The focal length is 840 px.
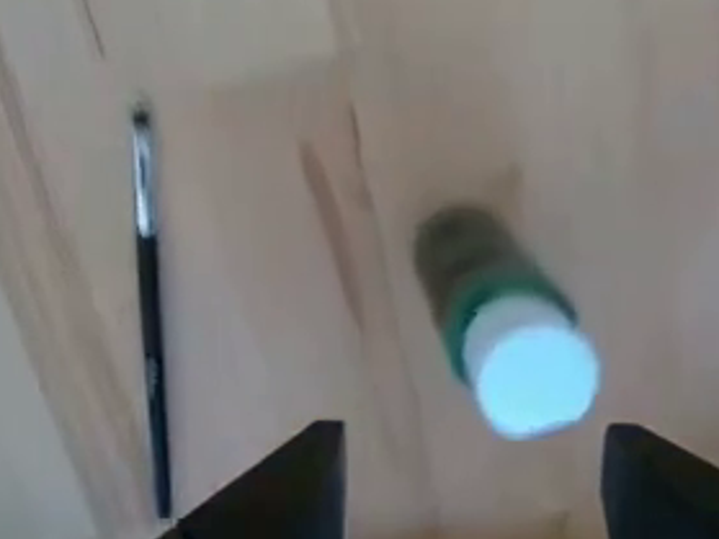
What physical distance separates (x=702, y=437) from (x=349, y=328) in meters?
0.139

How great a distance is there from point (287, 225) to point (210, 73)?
5.1cm

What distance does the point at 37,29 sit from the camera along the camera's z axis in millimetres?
247

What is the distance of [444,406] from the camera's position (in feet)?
0.953

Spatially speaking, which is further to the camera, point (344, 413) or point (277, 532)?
point (344, 413)

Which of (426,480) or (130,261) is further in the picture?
(426,480)

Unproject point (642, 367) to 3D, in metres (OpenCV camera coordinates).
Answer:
(0.101, 0.035, 0.291)

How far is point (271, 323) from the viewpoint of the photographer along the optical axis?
0.278 metres

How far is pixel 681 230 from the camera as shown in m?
0.276

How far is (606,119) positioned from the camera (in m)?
0.264

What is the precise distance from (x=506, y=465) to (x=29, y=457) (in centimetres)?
16.6

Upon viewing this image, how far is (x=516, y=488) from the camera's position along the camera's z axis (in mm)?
302

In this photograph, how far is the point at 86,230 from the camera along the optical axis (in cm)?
26.5

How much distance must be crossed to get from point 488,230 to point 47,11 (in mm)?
145

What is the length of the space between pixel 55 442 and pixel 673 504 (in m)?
0.248

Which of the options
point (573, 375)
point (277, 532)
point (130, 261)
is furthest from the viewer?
point (130, 261)

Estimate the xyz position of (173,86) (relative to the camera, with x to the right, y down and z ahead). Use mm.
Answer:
(-54, -54, 254)

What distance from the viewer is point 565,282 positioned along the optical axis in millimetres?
279

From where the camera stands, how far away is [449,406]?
0.953ft

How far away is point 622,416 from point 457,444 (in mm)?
61

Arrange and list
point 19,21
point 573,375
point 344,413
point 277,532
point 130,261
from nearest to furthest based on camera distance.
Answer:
point 277,532
point 573,375
point 19,21
point 130,261
point 344,413

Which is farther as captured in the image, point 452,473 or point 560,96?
point 452,473

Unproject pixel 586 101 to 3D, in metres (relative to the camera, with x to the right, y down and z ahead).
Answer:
(0.071, -0.052, 0.262)
